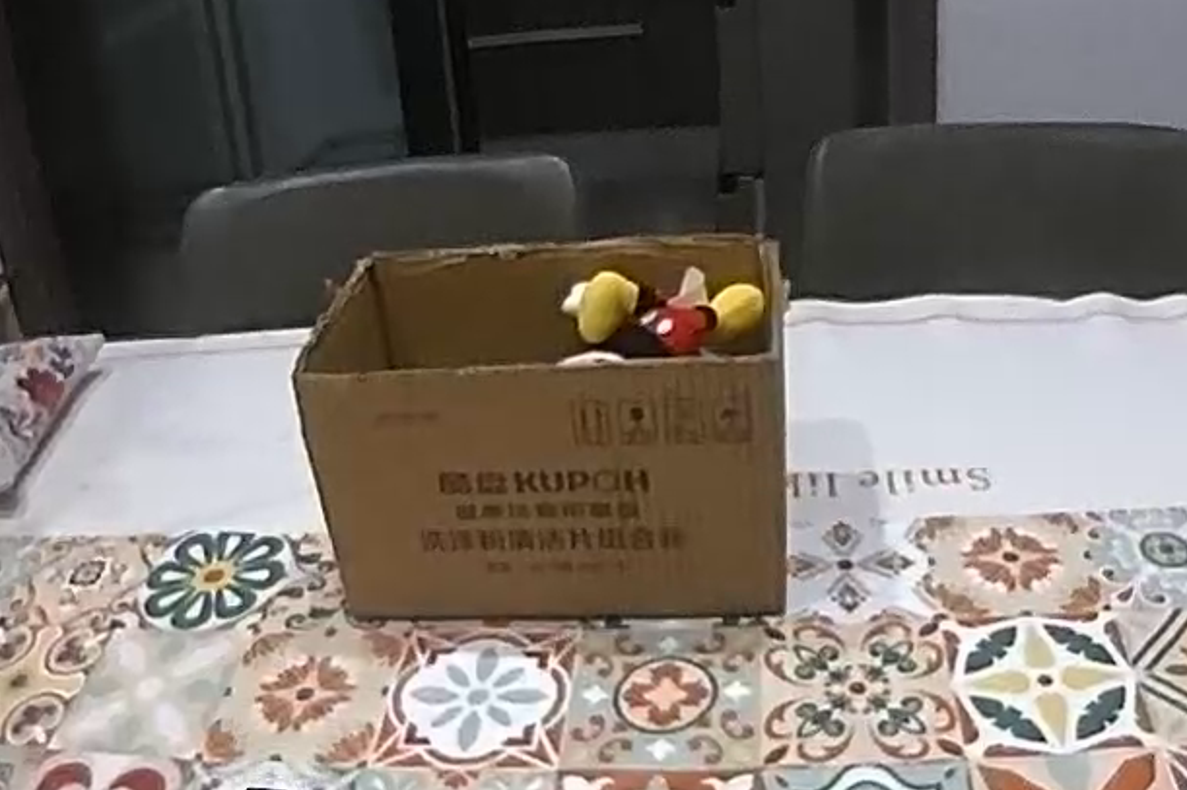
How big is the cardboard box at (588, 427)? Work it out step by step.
True span ≈ 23.2 cm
Edge pixels: (305, 434), (783, 423)
Span in pixels = √((783 - 305)² + (434 - 423)²) = 478 px
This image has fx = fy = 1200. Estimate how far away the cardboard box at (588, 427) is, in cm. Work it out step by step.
Distance from the camera = focal length × true span / span in pixels = 1200 × 23.2 / 478 = 58.2 cm
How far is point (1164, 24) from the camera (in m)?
1.588
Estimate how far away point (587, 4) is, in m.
3.451
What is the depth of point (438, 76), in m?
1.739
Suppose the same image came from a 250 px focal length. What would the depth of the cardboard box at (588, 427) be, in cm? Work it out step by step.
Distance from the camera = focal length × true span / span in pixels = 250 × 23.2 / 478 = 12.1 cm
